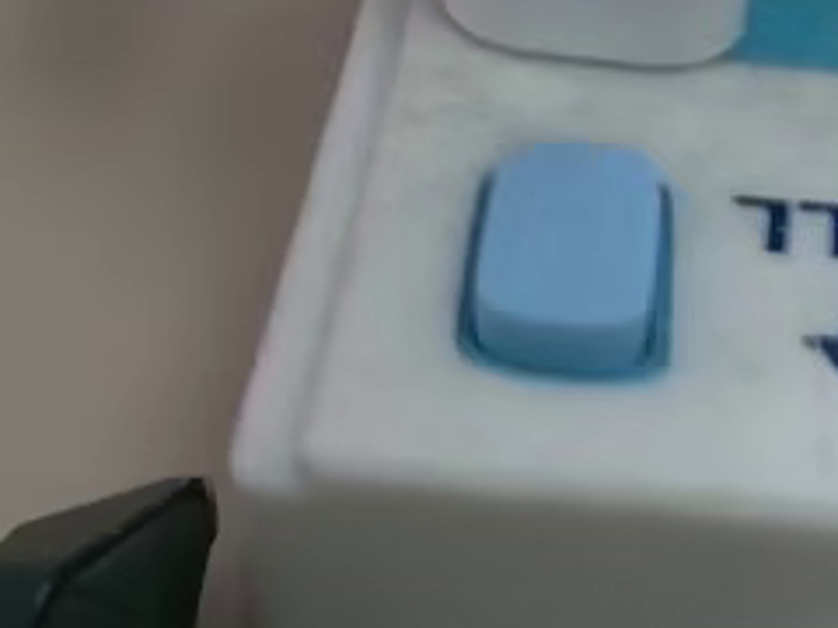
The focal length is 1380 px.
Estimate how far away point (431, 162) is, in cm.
9.2
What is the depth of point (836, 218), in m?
0.091
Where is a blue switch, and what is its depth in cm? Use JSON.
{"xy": [570, 273], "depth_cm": 8.1}
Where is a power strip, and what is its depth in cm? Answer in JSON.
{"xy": [700, 406], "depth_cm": 7.9}
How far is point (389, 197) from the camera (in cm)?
9.0
